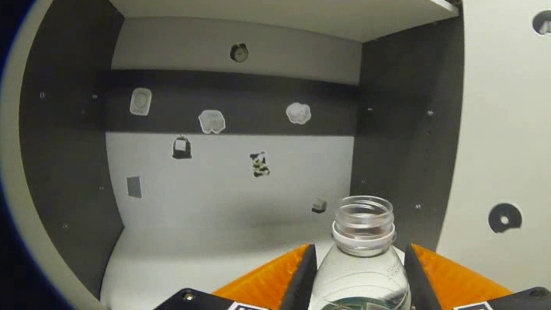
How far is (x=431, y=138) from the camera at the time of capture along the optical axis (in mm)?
272

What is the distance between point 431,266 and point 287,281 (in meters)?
0.07

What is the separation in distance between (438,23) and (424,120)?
16.8 centimetres

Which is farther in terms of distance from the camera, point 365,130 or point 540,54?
point 365,130

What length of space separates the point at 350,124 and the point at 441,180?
0.767 feet

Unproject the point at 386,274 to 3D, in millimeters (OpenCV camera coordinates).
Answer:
(49, 70, 102)

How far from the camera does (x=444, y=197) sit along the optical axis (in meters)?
0.25

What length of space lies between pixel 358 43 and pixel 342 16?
125 mm

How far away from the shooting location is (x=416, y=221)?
29.4 cm

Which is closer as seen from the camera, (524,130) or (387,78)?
(524,130)

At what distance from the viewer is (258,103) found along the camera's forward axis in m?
0.41

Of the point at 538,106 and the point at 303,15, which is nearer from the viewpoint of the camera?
the point at 538,106

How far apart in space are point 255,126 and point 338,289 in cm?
34.4

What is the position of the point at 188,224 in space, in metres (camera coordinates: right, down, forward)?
(-0.170, 0.142, 0.430)

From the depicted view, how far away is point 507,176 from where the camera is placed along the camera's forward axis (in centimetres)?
16.0

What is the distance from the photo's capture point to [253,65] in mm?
393

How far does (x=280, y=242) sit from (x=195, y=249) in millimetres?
149

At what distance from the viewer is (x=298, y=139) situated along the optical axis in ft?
1.44

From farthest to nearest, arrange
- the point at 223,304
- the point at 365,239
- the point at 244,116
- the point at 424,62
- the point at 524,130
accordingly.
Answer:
the point at 244,116 → the point at 424,62 → the point at 524,130 → the point at 365,239 → the point at 223,304

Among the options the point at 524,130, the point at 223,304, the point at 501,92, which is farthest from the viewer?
the point at 501,92

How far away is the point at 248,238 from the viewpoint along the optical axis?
42.3 cm

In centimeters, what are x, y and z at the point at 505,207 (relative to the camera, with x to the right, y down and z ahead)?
(21.6, 6.8, 15.9)

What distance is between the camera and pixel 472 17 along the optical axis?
182 millimetres
